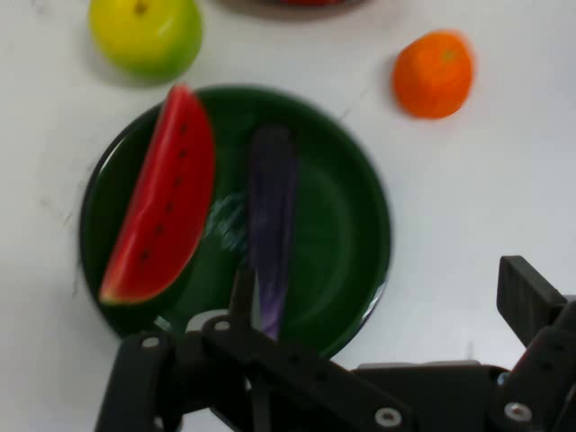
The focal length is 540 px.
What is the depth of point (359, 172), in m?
0.400
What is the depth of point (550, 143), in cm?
42.9
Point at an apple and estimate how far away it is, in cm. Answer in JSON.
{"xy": [147, 34], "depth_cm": 37.3}
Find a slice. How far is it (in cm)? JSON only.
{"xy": [167, 202], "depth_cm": 34.5}
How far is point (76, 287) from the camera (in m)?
0.390
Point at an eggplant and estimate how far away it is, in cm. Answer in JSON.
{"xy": [272, 225], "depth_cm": 37.9}
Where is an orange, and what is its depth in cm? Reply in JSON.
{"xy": [433, 74], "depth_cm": 39.2}
